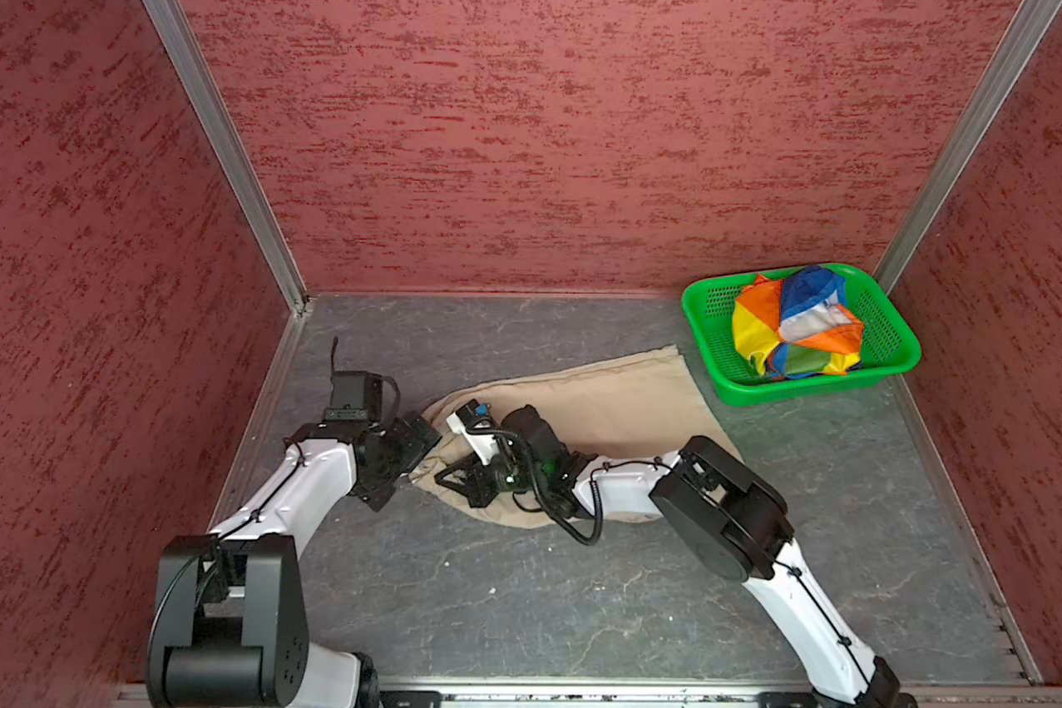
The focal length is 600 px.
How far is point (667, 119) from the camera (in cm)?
96.8
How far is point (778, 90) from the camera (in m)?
0.933
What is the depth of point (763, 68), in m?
0.907
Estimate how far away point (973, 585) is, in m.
0.887
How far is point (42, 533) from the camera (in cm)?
65.7
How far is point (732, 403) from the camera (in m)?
1.062
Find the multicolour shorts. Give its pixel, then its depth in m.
(802, 324), 1.015 m
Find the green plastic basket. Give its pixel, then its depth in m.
(816, 332), 0.982 m
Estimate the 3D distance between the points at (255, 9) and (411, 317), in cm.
56.2
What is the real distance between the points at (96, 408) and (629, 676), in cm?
75.2
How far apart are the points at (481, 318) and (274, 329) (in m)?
0.414
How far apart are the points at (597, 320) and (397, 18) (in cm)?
62.1
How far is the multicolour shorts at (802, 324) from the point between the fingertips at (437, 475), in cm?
64.9
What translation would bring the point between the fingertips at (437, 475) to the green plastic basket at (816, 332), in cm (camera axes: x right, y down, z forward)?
60.8, -22.4, 4.3
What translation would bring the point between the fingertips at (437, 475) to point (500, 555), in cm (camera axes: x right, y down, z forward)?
10.1, 11.1, -4.2
